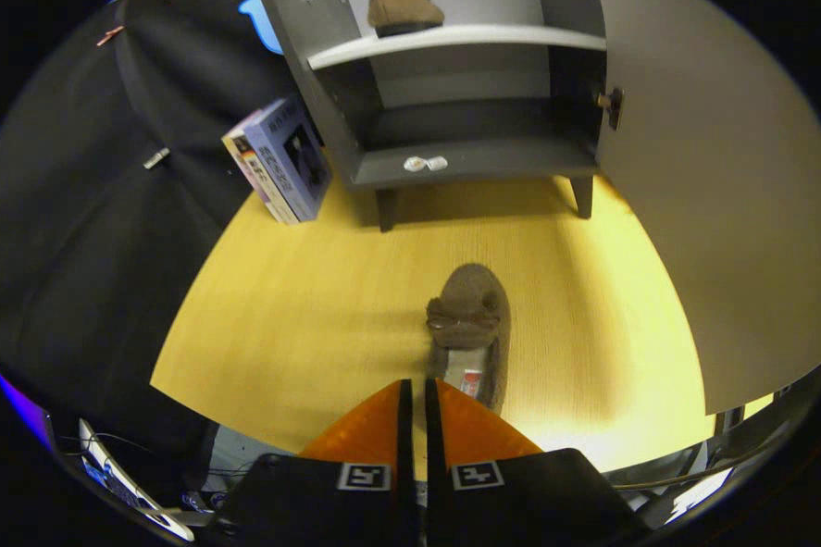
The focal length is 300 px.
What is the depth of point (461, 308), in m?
0.317
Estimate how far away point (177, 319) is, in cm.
46.7
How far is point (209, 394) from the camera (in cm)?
35.0
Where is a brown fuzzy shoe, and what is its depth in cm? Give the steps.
Pixel: (467, 312)
Opposite edges: (433, 338), (508, 338)
Size in pixels = 508 - 433 = 75 px
True size ≈ 7.8 cm
Distance from the camera = focal length · true size / size in pixels = 300 · 7.8 / 75 = 31.2 cm
